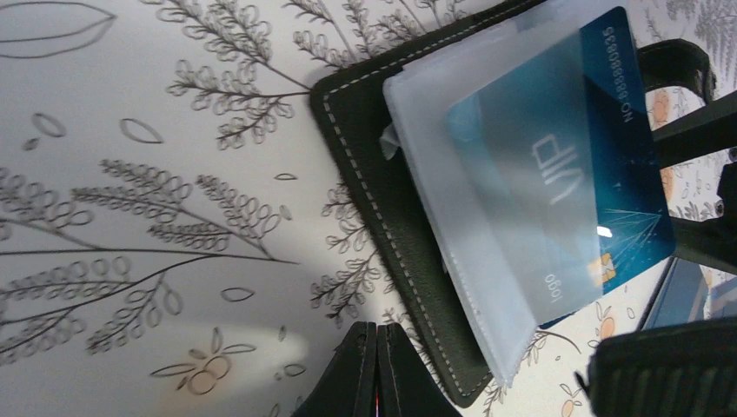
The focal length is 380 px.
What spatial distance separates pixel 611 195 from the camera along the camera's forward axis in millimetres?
112

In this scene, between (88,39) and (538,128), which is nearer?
(88,39)

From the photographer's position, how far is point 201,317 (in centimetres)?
7.6

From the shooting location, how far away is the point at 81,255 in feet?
0.213

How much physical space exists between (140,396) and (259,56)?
72 mm

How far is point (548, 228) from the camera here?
114 mm

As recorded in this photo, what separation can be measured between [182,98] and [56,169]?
0.024 m

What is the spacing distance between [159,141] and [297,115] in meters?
0.029

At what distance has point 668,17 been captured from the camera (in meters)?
0.195

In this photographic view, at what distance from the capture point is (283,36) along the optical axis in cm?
8.3

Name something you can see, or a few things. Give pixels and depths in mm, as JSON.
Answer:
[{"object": "black case", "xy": [374, 200], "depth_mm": 94}]

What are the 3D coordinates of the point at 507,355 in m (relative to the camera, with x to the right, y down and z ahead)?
(0.041, 0.044, 0.111)

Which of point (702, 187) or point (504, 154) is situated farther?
point (702, 187)

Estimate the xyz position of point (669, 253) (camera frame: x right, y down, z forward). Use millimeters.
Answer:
(103, 16, 127)

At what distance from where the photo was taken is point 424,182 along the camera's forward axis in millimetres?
92

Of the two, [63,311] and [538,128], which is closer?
[63,311]

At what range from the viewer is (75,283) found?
0.065m

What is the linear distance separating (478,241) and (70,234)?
9.1 cm
